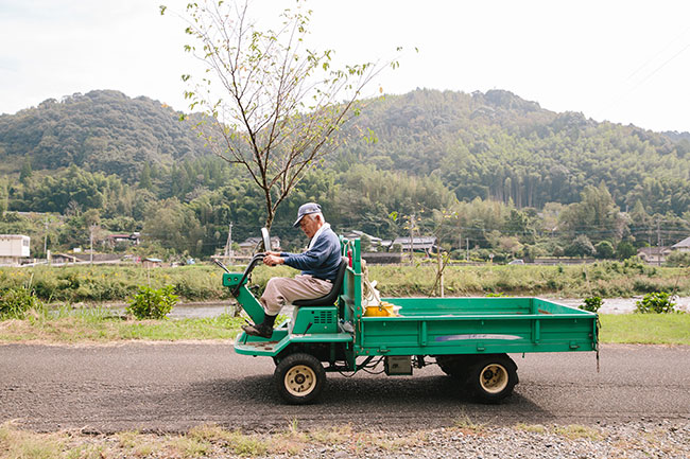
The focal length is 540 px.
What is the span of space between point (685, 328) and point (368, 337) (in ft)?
30.8

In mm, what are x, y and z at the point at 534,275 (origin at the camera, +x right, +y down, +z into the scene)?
(12754, 3073, 36188)

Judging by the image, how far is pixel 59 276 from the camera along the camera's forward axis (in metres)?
26.9

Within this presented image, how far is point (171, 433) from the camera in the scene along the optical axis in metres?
4.72

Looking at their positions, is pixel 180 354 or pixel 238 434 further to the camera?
pixel 180 354

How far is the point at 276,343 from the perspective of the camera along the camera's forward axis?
604cm

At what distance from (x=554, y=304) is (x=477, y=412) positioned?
198cm

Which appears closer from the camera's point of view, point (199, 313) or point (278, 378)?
point (278, 378)

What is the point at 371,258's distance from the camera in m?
54.1

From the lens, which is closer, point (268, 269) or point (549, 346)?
point (549, 346)

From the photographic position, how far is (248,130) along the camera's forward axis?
10.9 meters

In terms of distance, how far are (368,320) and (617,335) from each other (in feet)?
23.0

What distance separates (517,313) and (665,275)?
36910 mm

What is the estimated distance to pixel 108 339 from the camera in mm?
9047

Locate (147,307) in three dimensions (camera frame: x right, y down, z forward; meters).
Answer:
(-4.44, 1.76, 12.07)

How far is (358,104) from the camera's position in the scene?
10836mm

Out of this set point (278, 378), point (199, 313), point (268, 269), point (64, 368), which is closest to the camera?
point (278, 378)

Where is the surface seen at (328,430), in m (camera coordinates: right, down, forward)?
(-0.15, 1.81, 4.84)

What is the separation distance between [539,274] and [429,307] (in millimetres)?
31602

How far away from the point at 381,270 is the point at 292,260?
29.1 meters

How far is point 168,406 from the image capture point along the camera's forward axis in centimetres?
548

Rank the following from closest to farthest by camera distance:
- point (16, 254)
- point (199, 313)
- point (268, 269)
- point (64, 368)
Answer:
1. point (64, 368)
2. point (199, 313)
3. point (268, 269)
4. point (16, 254)

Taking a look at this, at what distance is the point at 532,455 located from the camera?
435cm
